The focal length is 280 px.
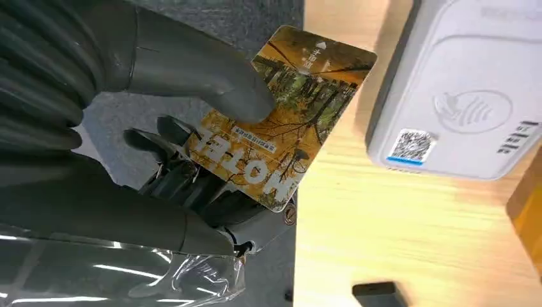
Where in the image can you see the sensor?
[460, 103]

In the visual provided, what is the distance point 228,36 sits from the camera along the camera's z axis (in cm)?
86.6

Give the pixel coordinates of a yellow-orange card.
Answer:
(284, 115)

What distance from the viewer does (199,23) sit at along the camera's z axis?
85.9cm
